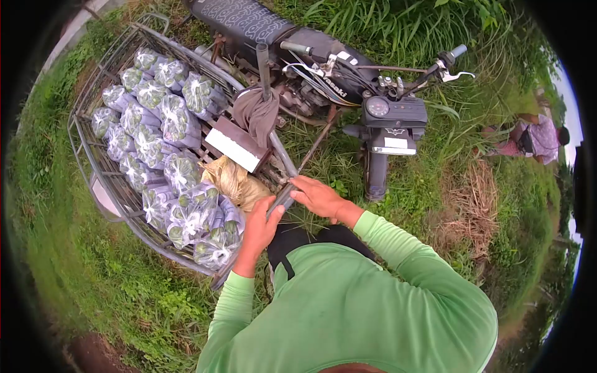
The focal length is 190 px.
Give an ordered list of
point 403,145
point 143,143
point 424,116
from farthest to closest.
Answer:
point 143,143
point 403,145
point 424,116

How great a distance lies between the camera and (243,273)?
1.322 feet

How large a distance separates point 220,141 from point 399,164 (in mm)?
1306

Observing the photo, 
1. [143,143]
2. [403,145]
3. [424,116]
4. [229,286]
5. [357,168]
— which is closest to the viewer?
[229,286]

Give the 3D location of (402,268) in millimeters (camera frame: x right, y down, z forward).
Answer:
(226, 170, 345)

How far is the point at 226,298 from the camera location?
377 mm

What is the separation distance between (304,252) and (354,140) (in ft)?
2.58

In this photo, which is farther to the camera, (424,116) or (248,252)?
(424,116)

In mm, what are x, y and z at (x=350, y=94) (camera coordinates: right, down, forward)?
(201, -365, 649)

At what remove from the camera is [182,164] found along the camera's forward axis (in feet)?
2.67

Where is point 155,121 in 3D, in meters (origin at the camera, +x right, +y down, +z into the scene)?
(-0.887, -0.427, 0.890)

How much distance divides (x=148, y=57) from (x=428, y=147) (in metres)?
2.19

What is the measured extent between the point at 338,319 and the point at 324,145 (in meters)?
1.08

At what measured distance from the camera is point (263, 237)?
434mm

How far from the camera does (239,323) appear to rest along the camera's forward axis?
1.098 ft

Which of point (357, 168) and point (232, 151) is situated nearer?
point (232, 151)

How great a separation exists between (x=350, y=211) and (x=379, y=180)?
0.57 meters

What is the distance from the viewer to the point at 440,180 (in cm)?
147.0

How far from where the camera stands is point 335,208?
455 mm

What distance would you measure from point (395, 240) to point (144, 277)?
71.04 inches

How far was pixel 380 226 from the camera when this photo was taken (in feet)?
1.35

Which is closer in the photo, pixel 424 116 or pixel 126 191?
pixel 424 116

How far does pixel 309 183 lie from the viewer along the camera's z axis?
19.85 inches
